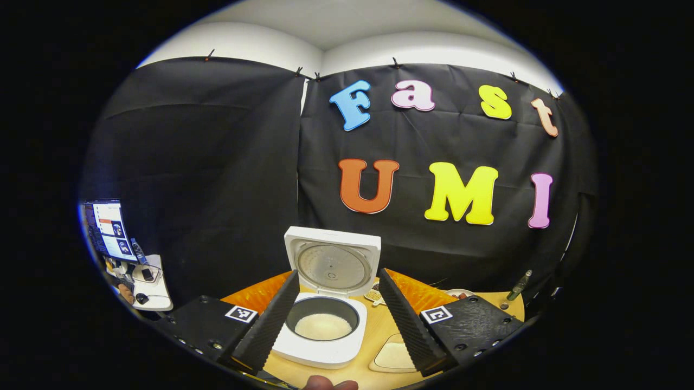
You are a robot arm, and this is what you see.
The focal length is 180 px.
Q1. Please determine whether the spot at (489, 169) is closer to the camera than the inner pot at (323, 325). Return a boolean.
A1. False

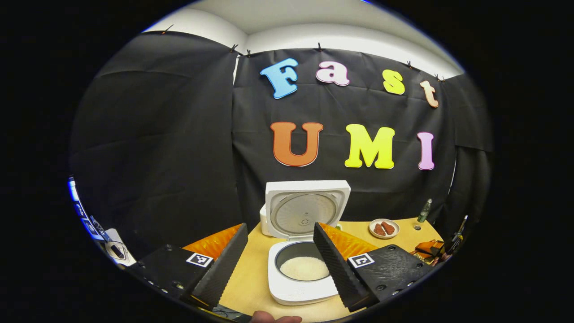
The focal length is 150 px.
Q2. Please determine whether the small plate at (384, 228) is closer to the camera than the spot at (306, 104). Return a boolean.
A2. True

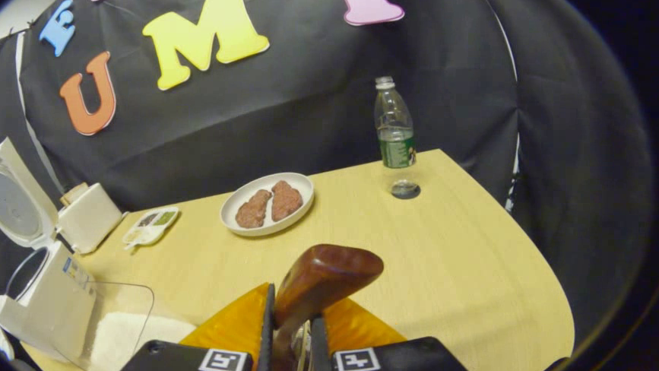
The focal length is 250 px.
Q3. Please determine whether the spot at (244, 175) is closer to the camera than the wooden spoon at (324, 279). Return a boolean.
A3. False

